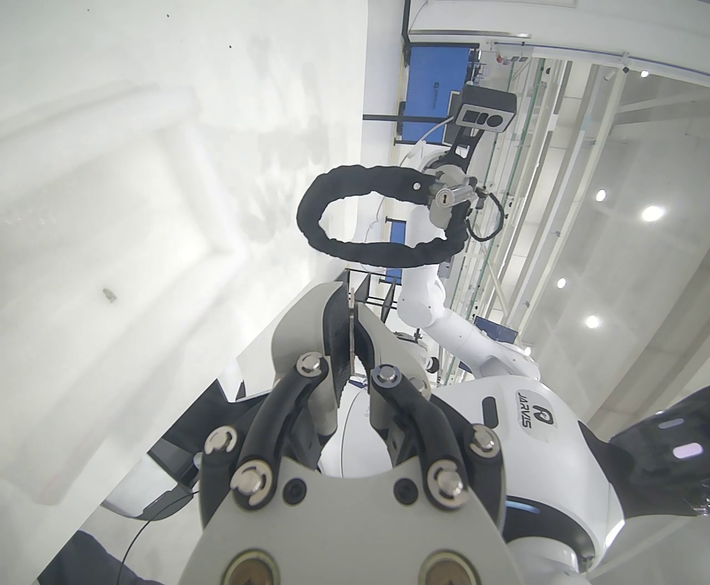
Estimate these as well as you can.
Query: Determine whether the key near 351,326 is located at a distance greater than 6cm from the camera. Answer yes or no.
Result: yes
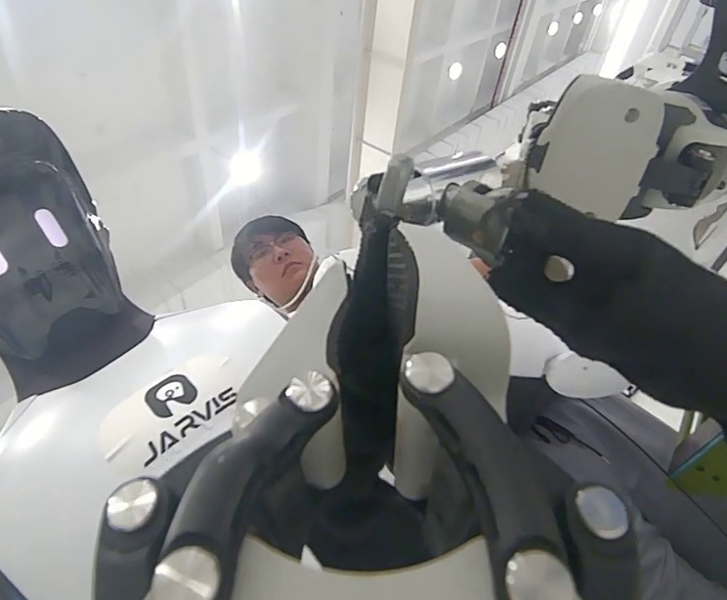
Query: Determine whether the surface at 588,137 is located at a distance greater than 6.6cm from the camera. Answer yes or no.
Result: yes
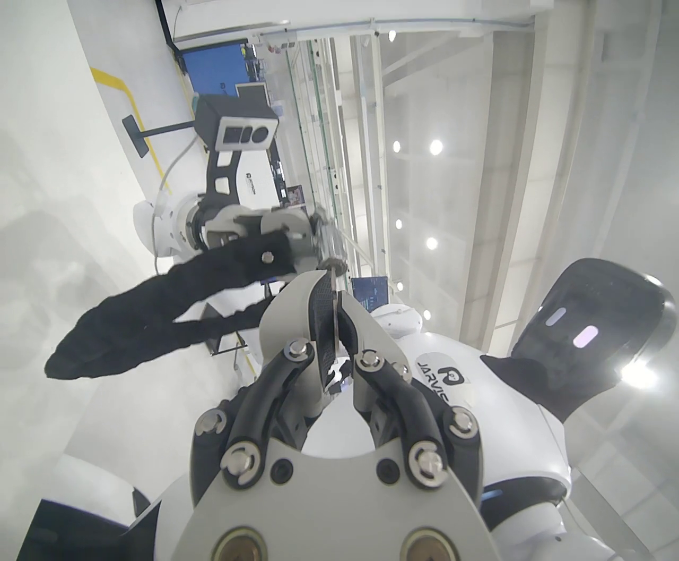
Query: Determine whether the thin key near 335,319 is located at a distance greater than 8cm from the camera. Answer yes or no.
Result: yes
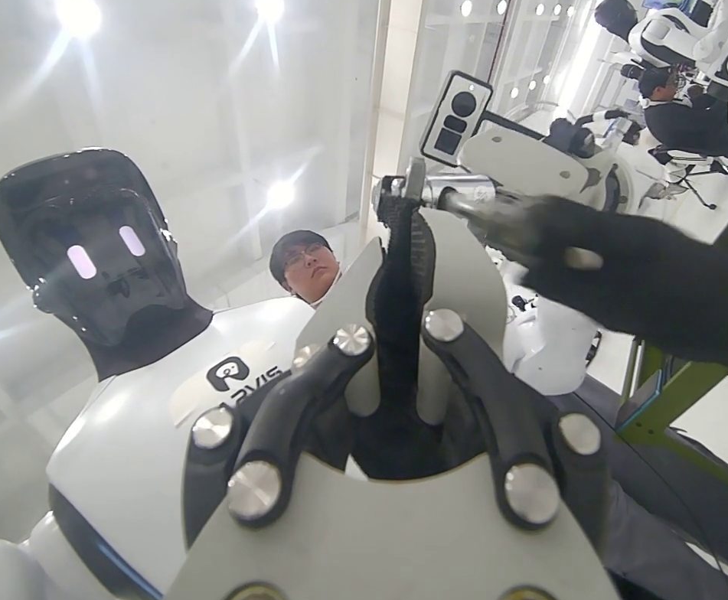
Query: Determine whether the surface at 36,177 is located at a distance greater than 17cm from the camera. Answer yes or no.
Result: yes
